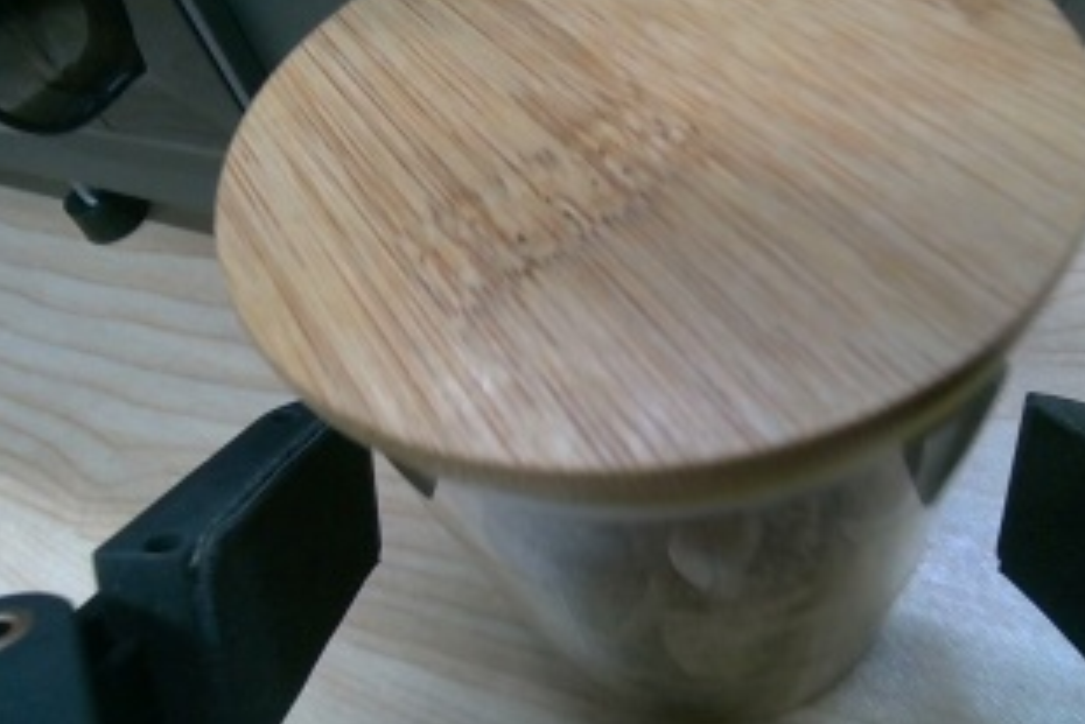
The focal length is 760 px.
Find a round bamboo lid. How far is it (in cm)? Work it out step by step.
Position in the image: (656, 201)
Edges: (218, 225), (1083, 225)
Apparent size = 1083 − 218 = 865 px
Actual size ≈ 6.0 cm
Distance from the camera = focal length × actual size ÷ apparent size = 760 × 6.0 ÷ 865 = 5.3 cm
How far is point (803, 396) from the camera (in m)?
0.043
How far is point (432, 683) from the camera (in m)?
0.123
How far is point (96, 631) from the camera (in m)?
0.060
